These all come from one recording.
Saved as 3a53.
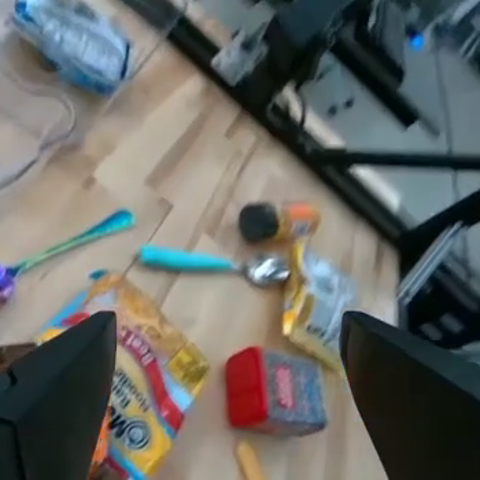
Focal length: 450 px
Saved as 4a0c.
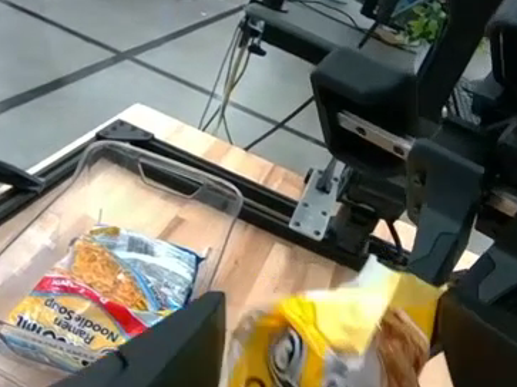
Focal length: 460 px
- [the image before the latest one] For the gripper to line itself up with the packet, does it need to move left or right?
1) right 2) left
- 1)
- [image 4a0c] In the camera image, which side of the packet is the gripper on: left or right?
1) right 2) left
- 1)
